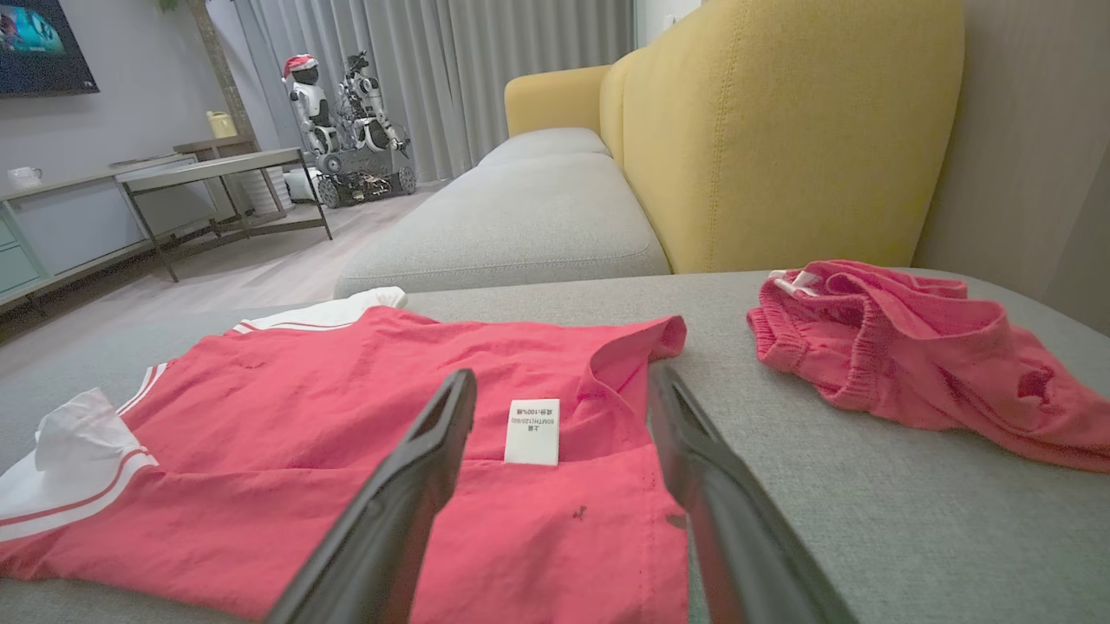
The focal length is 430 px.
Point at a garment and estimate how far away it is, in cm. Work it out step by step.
Location: (911, 354)
Endpoints: (919, 428), (958, 281)
Span in pixels = √((958 − 919)² + (428 − 281)²) = 152 px
Physical span ≈ 7.9 cm
Depth = focal length × physical span / span in pixels = 430 × 7.9 / 152 = 22.3 cm
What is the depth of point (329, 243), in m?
2.241
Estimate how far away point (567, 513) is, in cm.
17.8
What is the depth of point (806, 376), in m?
0.254
